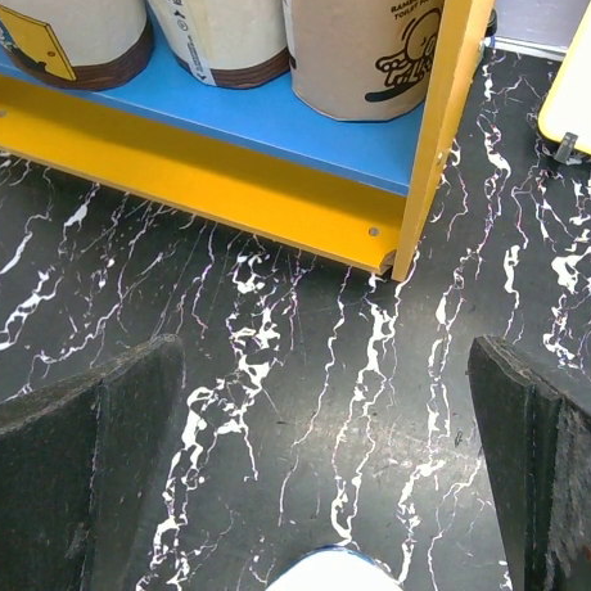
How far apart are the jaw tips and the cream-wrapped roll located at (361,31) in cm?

21.9 cm

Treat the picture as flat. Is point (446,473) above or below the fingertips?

below

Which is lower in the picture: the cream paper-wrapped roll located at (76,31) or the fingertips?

the fingertips

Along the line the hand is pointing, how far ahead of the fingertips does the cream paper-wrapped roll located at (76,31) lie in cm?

24.9 cm

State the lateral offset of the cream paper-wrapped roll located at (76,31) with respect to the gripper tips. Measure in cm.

16.4 cm left

